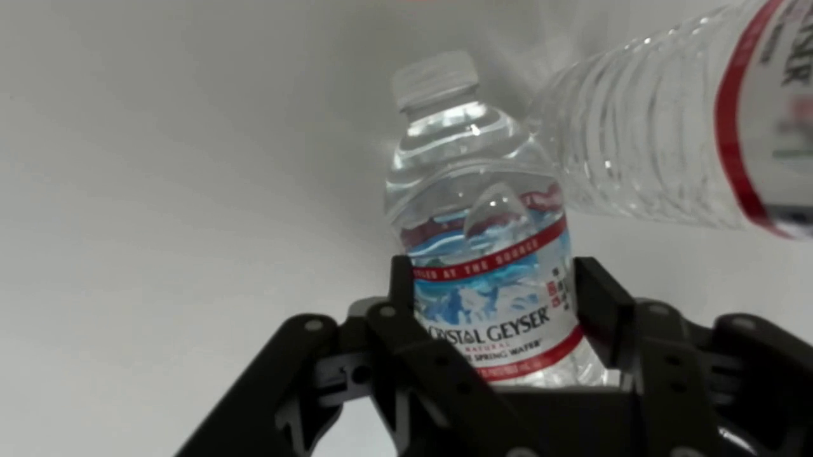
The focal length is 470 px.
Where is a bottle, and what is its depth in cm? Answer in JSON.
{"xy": [641, 133], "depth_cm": 13.2}
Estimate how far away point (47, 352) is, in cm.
16.6
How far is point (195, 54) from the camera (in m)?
0.17
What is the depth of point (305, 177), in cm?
18.2
